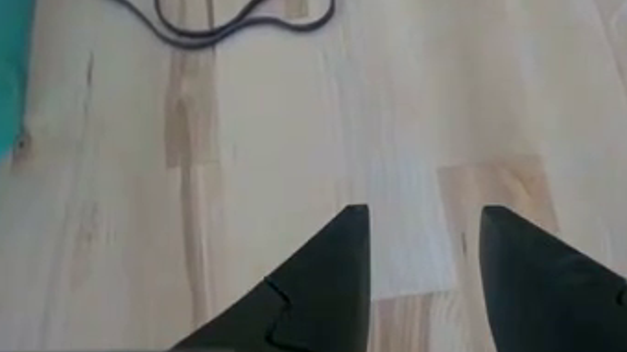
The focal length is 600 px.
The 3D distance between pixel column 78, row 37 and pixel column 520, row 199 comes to 208 millimeters.
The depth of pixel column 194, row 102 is 262 millimeters.
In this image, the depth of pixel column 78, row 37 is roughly 278 millimeters.
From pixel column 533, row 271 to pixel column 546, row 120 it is 182 millimeters.
